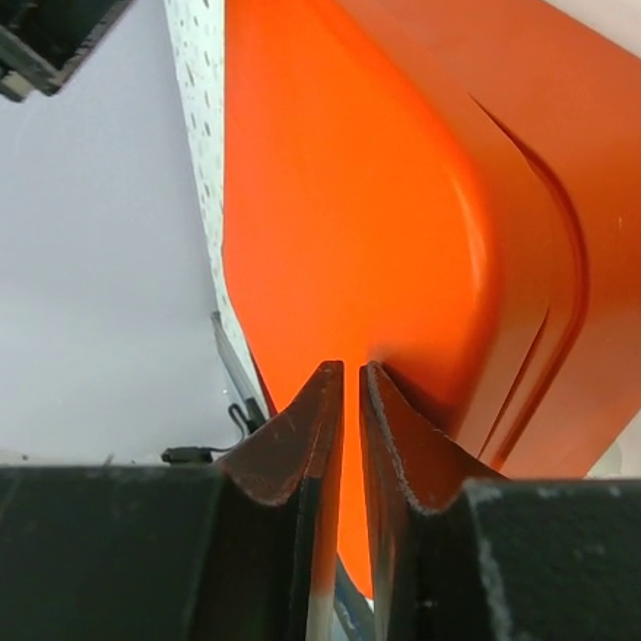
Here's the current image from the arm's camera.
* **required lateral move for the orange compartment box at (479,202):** right
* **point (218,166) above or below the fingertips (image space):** above
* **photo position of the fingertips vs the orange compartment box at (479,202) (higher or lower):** lower
